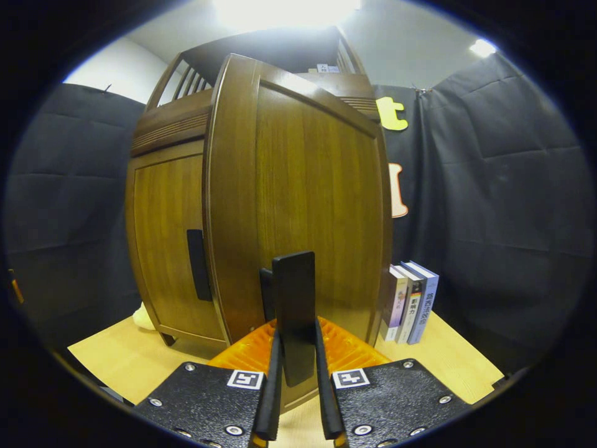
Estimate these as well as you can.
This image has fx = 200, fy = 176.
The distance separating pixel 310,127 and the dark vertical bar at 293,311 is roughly 20.7 centimetres.
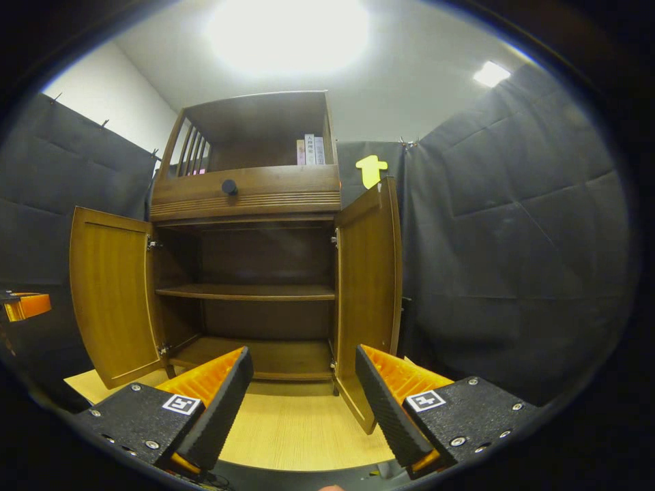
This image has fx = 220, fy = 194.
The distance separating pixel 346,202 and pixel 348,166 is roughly 30.9 centimetres.
